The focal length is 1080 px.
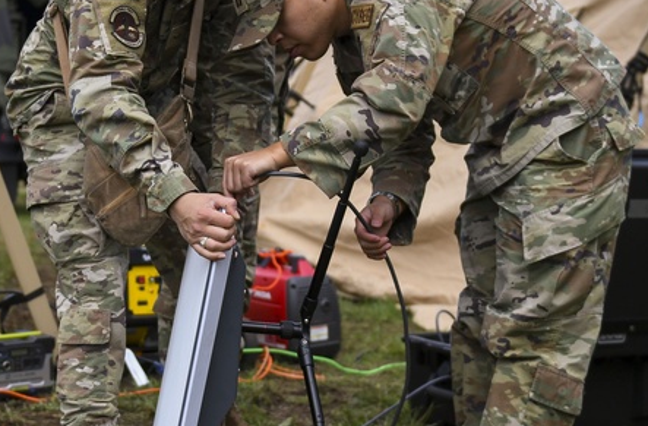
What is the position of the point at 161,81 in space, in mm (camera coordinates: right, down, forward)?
(-441, -357, 2891)

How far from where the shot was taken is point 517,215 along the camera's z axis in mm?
2674

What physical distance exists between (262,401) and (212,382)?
6.12 ft

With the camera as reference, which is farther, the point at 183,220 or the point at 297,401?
the point at 297,401

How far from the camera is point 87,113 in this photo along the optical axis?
2348 mm

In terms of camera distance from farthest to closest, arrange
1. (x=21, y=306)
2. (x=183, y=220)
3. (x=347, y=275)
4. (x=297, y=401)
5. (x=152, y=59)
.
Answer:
(x=347, y=275)
(x=21, y=306)
(x=297, y=401)
(x=152, y=59)
(x=183, y=220)

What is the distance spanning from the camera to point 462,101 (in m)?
2.69

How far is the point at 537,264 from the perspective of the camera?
2.64 metres

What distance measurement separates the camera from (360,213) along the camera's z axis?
280 centimetres

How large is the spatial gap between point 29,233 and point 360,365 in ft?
15.9

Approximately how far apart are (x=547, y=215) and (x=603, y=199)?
0.14 m

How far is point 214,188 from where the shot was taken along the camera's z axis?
10.2 feet

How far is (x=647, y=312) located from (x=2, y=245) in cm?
562

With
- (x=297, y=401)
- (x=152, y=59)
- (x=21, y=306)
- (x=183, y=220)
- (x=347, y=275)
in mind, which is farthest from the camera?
(x=347, y=275)

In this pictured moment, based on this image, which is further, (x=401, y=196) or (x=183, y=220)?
(x=401, y=196)

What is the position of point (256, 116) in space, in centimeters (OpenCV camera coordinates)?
(-20, -28, 315)

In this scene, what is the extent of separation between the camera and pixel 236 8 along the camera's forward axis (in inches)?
115

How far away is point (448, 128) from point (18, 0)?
7263mm

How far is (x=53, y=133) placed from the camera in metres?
2.73

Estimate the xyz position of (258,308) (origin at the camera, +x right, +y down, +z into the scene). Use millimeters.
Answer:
(-310, 442, 5044)

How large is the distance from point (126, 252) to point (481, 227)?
961mm

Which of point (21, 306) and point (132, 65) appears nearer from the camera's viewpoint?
point (132, 65)

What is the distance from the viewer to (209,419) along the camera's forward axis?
2.33 meters
